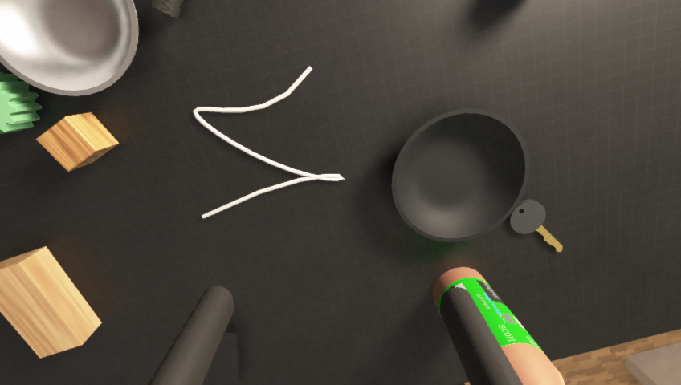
Looking at this photo, is the bowl near (460, 175) farther from the camera than the bottle near (502, 327)? True or false?
true
Compute the norm of the vector from the block near (77, 140) to the bowl near (460, 175). (Unit: cm)
25.0cm
Let me know the depth of the key near (532, 221). (Unit: cm)
25.8cm
Guess how far the block near (77, 140) is from the lens. (Unit: cm)
19.8cm
